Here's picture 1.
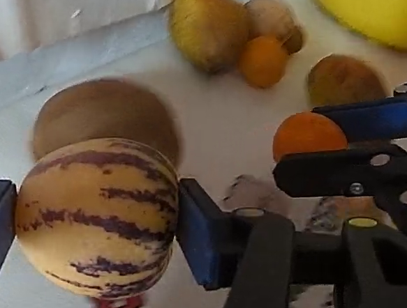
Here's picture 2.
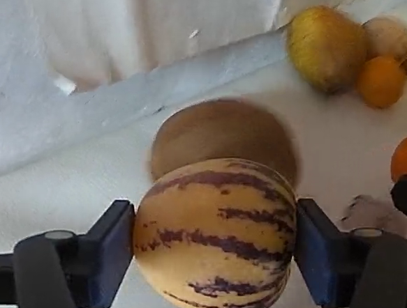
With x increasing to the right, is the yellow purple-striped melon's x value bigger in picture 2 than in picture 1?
Yes
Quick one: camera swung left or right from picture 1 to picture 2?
Left
